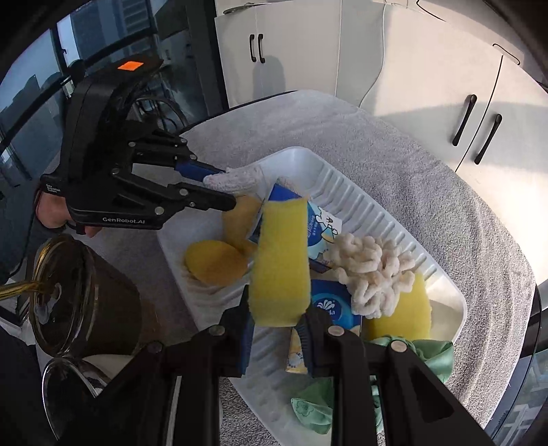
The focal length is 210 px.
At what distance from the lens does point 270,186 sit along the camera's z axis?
24.9 centimetres

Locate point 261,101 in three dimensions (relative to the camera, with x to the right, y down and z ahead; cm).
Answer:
(-3.1, -30.6, 39.7)

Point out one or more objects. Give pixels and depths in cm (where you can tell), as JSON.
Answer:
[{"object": "gold straw", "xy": [24, 289]}, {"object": "pouch", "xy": [240, 178], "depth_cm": 19.1}, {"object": "blue tissue packs", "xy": [332, 309]}, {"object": "tray", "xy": [343, 182], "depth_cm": 21.1}, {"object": "green scrunchie", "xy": [432, 357]}, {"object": "yellow sponge block", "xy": [281, 261], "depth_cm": 9.7}]

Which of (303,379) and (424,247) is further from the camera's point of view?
(424,247)

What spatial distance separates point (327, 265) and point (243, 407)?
13.9cm

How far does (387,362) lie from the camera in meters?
0.060

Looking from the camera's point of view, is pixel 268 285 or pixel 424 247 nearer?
pixel 268 285

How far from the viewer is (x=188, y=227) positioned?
214 mm

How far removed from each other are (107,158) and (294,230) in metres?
0.159

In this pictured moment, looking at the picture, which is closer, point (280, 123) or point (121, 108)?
point (121, 108)

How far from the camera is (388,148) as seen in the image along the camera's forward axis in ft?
0.958

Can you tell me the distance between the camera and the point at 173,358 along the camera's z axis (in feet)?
0.213

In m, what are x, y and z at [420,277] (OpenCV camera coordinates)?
(0.130, 0.034, 0.153)

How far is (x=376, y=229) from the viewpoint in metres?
0.195

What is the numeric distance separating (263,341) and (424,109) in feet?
1.672

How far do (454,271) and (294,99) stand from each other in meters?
0.446

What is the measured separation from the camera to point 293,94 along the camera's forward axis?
1.363 feet

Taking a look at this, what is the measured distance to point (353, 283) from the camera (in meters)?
0.119
